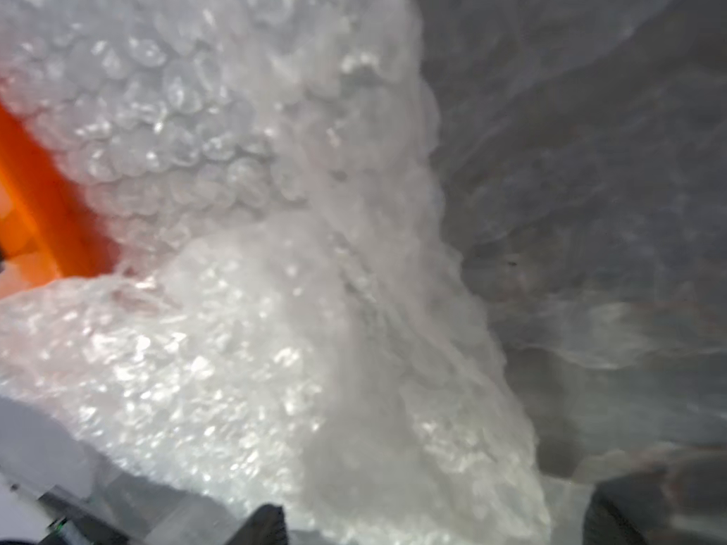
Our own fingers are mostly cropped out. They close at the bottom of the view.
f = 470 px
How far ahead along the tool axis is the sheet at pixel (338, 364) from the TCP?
24 mm.
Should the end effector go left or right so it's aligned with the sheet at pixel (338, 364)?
Left.
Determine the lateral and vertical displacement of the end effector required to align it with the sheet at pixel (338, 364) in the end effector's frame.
Left: 20 mm; up: 22 mm.
